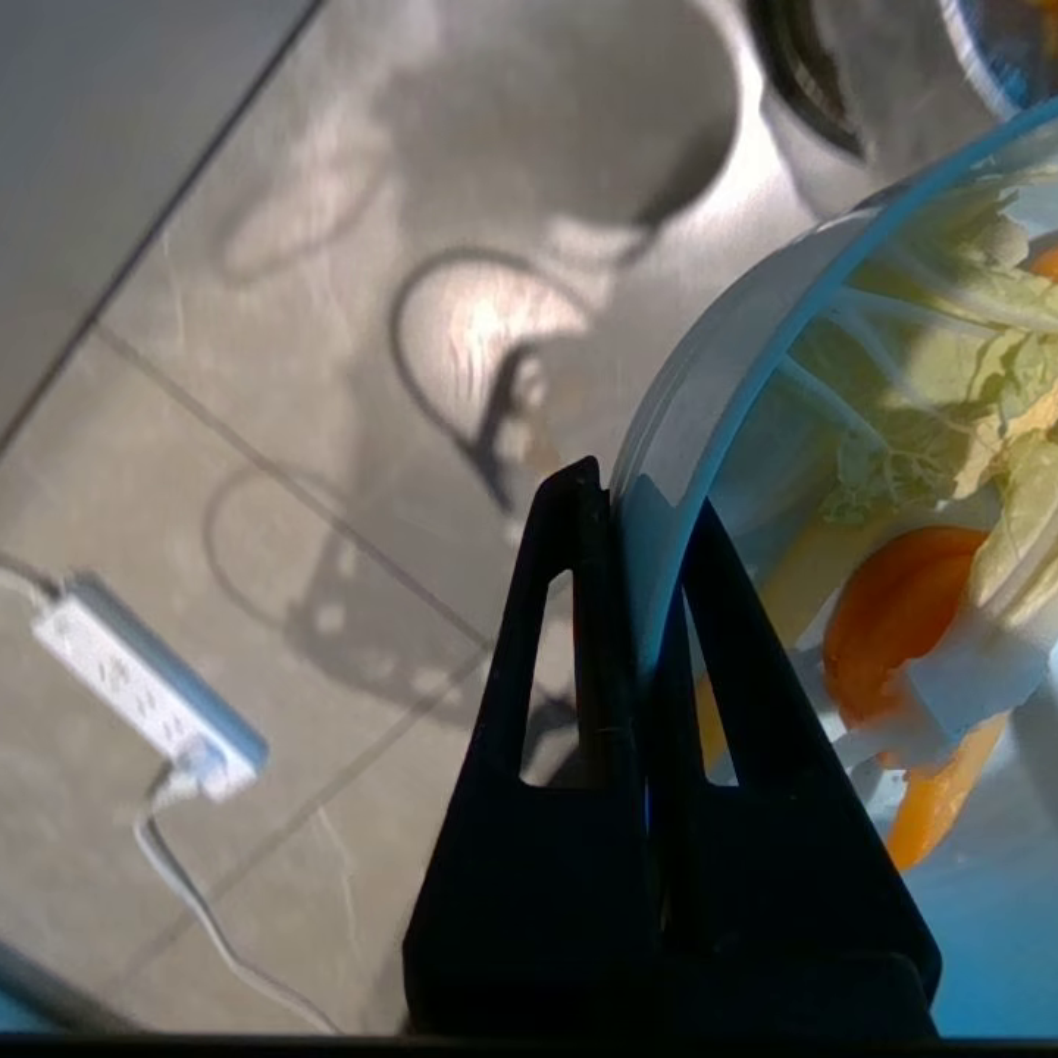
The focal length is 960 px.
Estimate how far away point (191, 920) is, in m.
0.93
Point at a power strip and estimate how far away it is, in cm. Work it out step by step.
Position in the image: (87, 626)
Edges: (56, 598), (249, 784)
Size in pixels = sqrt((249 - 56)^2 + (784 - 598)^2) = 268 px
Actual size ≈ 21.4 cm
Depth = focal length * actual size / size in pixels = 960 * 21.4 / 268 = 76.7 cm
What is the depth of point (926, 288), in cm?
11.0
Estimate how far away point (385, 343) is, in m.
0.66
